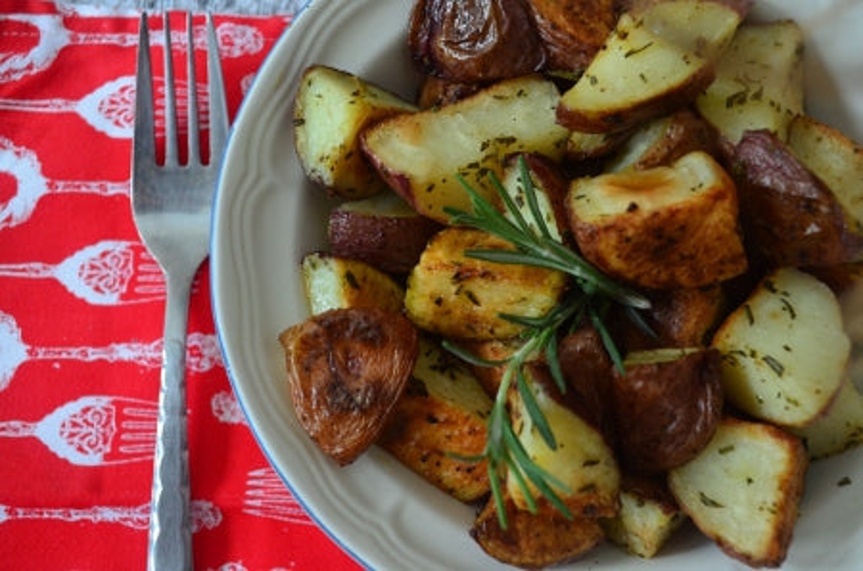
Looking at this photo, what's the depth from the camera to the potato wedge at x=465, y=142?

About 0.398 m

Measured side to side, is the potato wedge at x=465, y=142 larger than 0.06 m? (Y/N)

N

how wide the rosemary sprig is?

About 0.054 m

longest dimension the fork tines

About 0.050 m

